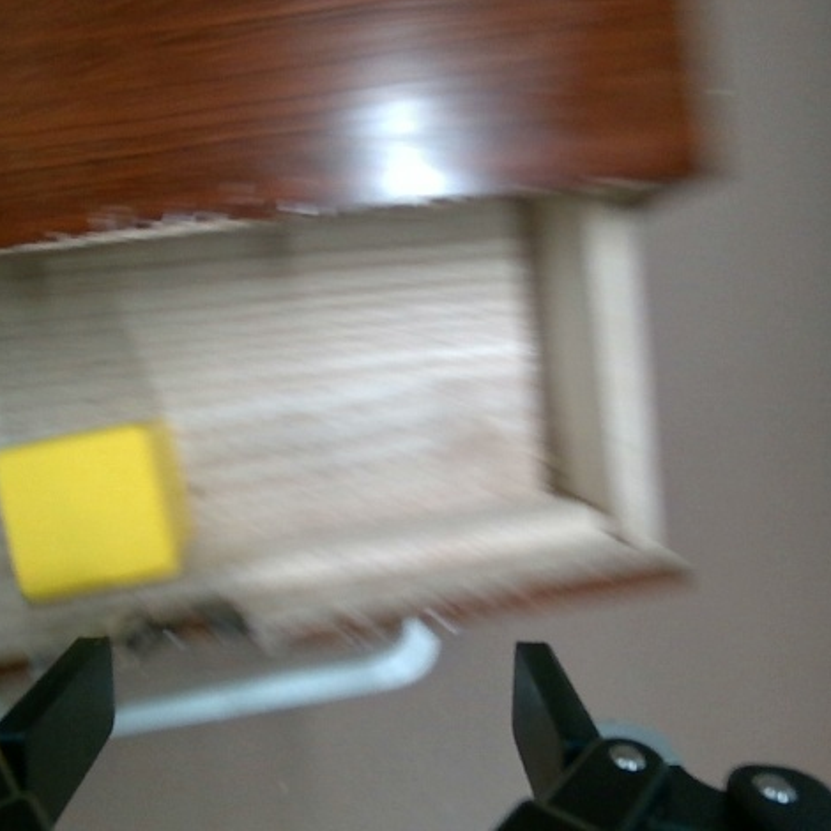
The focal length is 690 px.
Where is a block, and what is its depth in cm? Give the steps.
Location: (87, 508)
Opposite edges: (79, 434), (109, 590)
Apparent size = √((109 − 79)² + (590 − 434)²) = 159 px
Physical size ≈ 4.9 cm
Depth = focal length × physical size / apparent size = 690 × 4.9 / 159 = 21.3 cm
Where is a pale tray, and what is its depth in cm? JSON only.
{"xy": [381, 409], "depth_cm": 28.1}
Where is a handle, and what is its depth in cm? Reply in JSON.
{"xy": [290, 685], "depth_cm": 34.9}
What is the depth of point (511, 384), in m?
0.288
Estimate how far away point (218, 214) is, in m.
0.184
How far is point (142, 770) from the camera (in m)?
0.381
